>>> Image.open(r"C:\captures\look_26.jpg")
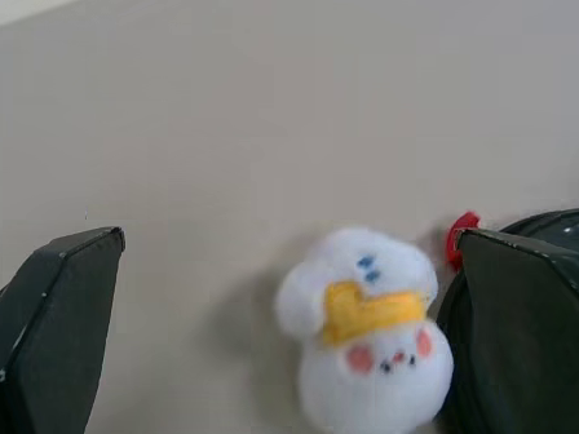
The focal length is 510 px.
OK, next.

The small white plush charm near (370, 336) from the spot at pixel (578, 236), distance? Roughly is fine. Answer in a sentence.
Taking depth into account, the small white plush charm near (370, 336) and the spot at pixel (578, 236) are 118 mm apart.
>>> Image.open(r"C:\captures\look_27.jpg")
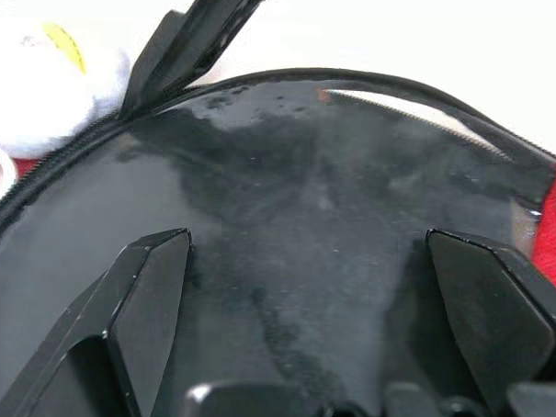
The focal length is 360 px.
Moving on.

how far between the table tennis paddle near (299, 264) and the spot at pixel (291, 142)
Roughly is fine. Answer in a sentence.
The real-world distance between the table tennis paddle near (299, 264) and the spot at pixel (291, 142) is approximately 47 mm.
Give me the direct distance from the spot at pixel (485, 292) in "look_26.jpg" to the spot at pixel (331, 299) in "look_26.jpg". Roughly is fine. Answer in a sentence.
The direct distance between the spot at pixel (485, 292) in "look_26.jpg" and the spot at pixel (331, 299) in "look_26.jpg" works out to 83 mm.
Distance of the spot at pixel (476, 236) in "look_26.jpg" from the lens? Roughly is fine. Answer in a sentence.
The camera sees the spot at pixel (476, 236) in "look_26.jpg" at a depth of 104 mm.
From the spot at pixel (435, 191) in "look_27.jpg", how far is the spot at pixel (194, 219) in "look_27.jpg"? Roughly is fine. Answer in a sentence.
As the crow flies, the spot at pixel (435, 191) in "look_27.jpg" to the spot at pixel (194, 219) in "look_27.jpg" is 76 mm.
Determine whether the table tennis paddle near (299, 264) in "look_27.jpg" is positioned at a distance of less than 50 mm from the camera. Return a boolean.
False
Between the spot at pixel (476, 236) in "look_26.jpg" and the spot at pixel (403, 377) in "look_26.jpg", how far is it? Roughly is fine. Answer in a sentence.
A straight line from the spot at pixel (403, 377) in "look_26.jpg" to the spot at pixel (476, 236) in "look_26.jpg" would be 79 mm long.
